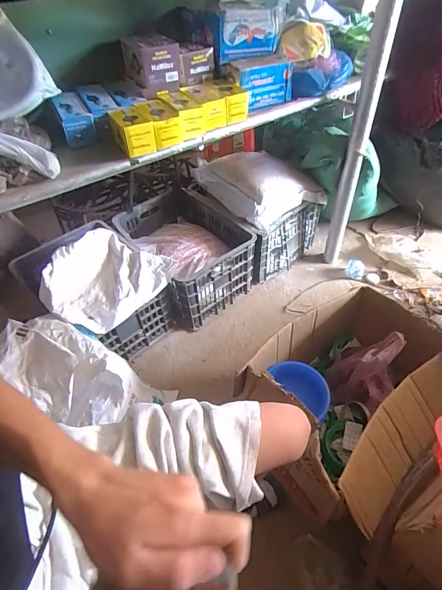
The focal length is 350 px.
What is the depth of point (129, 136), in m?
0.829
